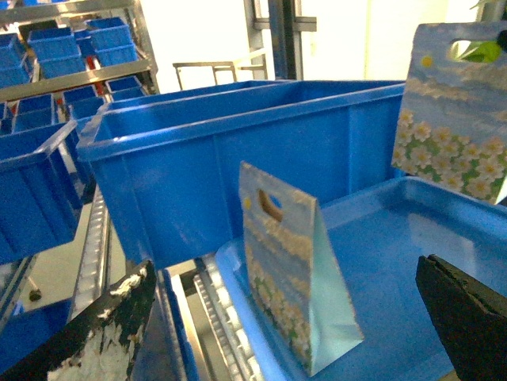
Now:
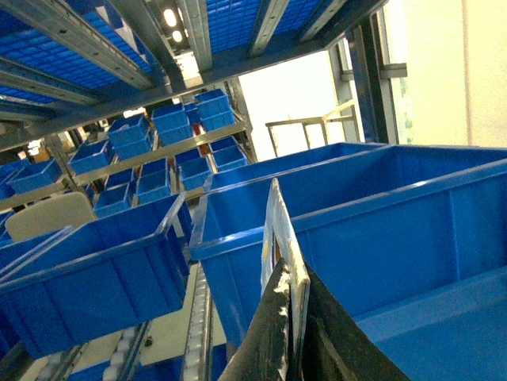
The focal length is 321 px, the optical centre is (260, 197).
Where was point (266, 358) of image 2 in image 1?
on the gripper
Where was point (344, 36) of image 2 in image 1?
out of view
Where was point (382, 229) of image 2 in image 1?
[287, 141]
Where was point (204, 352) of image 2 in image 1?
[100, 279]
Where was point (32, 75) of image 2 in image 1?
out of view
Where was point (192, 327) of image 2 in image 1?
[85, 256]
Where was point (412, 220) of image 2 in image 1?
[315, 134]
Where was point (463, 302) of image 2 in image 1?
[353, 213]
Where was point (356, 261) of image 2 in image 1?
hidden
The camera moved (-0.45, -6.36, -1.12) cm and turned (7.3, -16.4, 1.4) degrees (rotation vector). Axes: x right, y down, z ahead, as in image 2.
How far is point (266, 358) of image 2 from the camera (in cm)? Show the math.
Match in image 1: it moves with the camera, so can't triangulate
Depth ≈ 6.2 cm
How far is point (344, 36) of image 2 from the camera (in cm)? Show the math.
Match in image 1: out of view, so can't triangulate
Depth ≈ 85.0 cm
